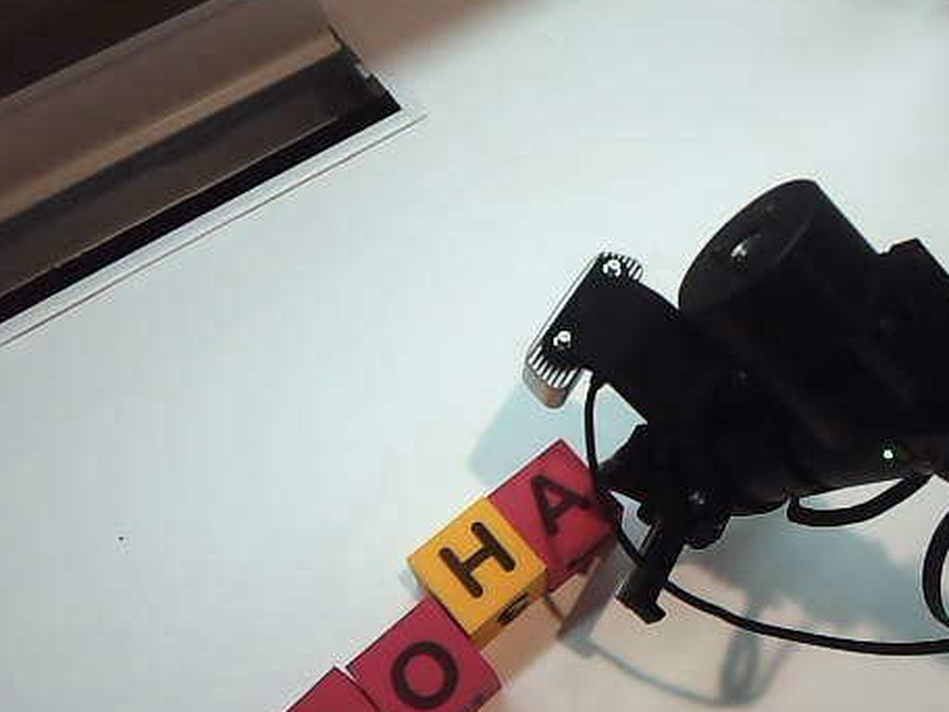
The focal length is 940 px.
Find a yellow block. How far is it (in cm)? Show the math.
Pixel: (477, 565)
Edges: (443, 527), (518, 614)
Apparent size = √((518 − 443)² + (614 − 527)²) = 115 px
Real size ≈ 5.9 cm
Distance from the camera = focal length × real size / apparent size = 940 × 5.9 / 115 = 48.2 cm
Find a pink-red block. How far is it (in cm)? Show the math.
Pixel: (550, 506)
Edges: (527, 466), (590, 562)
Apparent size = √((590 − 527)² + (562 − 466)²) = 115 px
Real size ≈ 5.9 cm
Distance from the camera = focal length × real size / apparent size = 940 × 5.9 / 115 = 48.2 cm
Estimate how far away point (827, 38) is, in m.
0.69
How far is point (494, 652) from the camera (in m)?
0.50
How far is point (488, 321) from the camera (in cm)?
58.6
